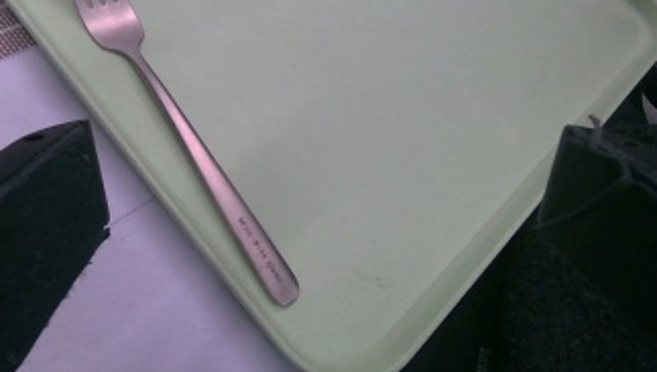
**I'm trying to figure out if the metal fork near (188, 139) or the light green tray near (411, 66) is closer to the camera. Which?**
The metal fork is in front.

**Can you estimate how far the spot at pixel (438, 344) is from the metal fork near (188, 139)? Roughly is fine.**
approx 184 mm

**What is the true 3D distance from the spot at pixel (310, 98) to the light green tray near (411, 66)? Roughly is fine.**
Estimated: 68 mm.

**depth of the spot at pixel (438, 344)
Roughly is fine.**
I'd estimate 262 mm.

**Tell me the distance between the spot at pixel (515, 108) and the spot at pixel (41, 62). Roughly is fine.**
Just about 245 mm.

